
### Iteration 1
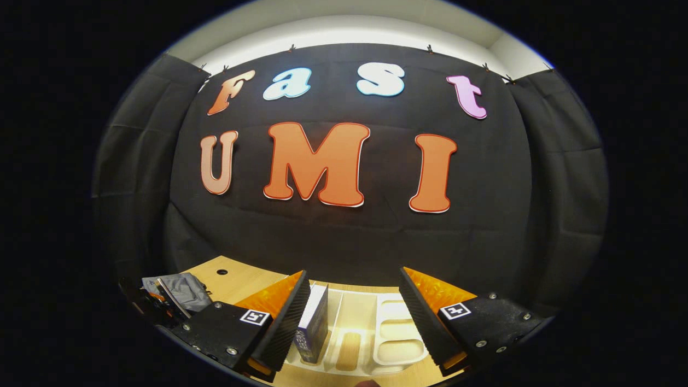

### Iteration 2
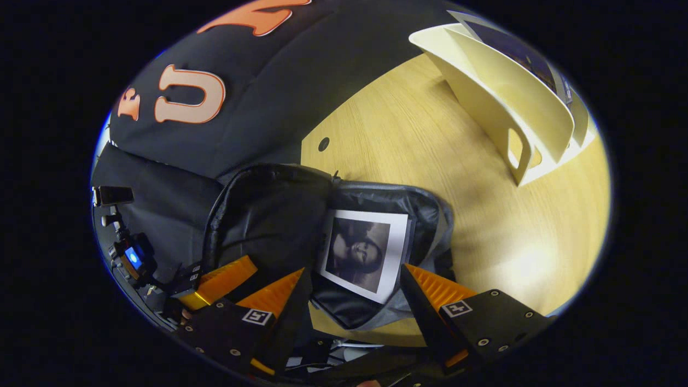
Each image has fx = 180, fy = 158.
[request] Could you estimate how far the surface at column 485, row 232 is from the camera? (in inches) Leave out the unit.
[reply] 7.3
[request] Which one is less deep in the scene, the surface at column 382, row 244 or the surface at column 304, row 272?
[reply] surface at column 304, row 272
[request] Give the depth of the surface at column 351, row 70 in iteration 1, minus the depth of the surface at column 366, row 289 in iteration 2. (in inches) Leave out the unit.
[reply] 9.9
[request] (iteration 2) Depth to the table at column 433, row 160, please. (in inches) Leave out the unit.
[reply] 11.0
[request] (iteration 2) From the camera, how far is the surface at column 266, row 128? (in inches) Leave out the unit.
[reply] 23.2
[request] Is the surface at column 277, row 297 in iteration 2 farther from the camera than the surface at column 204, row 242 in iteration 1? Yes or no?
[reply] No.
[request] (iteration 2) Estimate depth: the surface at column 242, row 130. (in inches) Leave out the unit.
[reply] 22.0
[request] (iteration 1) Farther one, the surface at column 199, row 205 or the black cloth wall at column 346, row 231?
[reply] surface at column 199, row 205
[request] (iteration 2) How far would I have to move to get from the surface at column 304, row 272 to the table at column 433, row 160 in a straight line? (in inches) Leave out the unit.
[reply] 11.1
